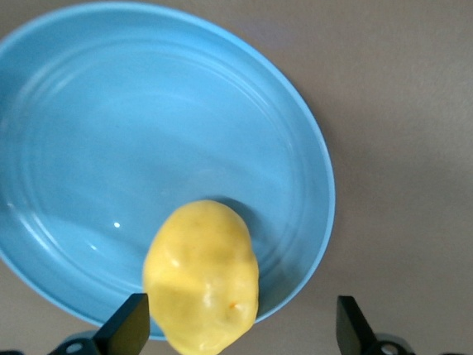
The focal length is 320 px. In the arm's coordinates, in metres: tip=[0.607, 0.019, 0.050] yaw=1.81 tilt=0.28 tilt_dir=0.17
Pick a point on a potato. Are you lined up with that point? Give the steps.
Potato: pixel (203, 275)
Spot straight below the gripper: (246, 289)
Error right in the image ≈ -0.020 m
Error up in the image ≈ 0.017 m
Image right, in the arm's axes = (cos(yaw), sin(yaw)) = (cos(1.81), sin(1.81)) = (-0.237, 0.972)
Image up, in the arm's axes = (-sin(yaw), cos(yaw)) = (-0.972, -0.237)
Move = error right × image right + error up × image up = -0.020 × (-0.237, 0.972) + 0.017 × (-0.972, -0.237) = (-0.012, -0.023) m
Goal = tip + move = (0.607, 0.019) + (-0.012, -0.023) = (0.595, -0.004) m
Length of the move = √((-0.012)² + (-0.023)²) = 0.026 m
Lined up (within 0.02 m)? 0.026 ≥ 0.02, so no
